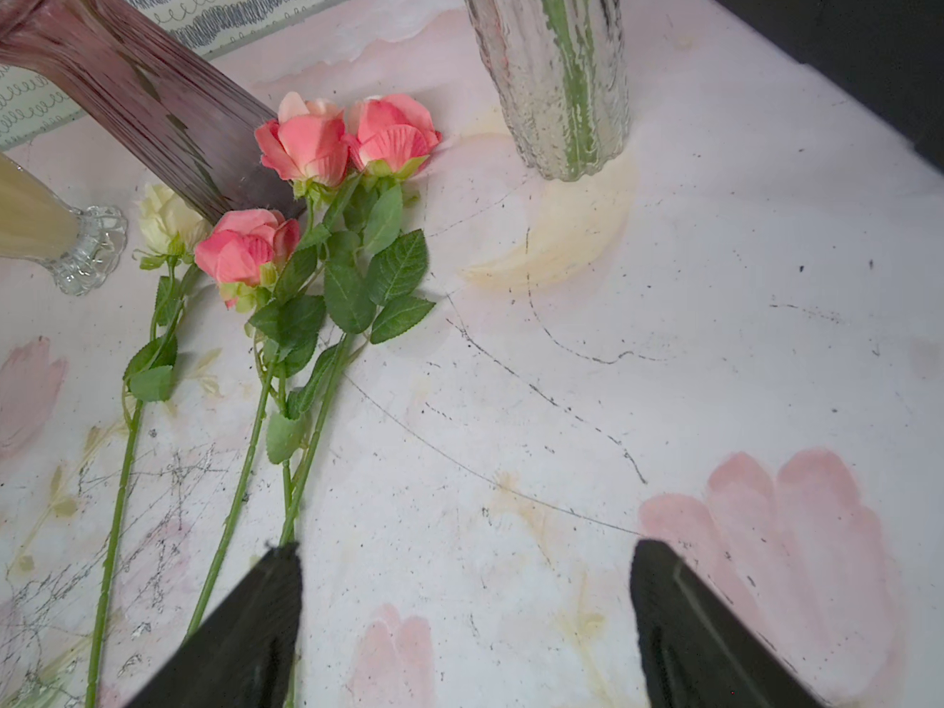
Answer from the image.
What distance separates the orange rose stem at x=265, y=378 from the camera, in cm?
34.4
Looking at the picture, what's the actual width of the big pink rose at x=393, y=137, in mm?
65
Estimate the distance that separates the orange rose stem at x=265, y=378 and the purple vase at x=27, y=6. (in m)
0.228
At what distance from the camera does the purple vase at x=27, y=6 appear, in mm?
230
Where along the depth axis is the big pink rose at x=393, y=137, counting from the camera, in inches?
13.8
